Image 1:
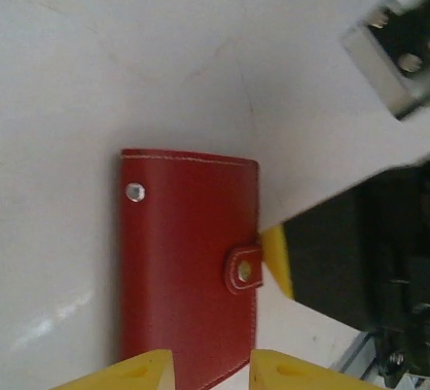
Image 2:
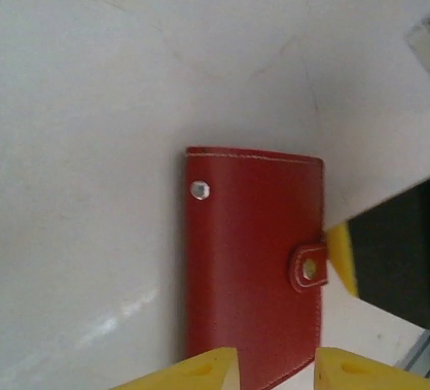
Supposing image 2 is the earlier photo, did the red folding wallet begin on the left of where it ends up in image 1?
no
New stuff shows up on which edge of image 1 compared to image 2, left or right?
right
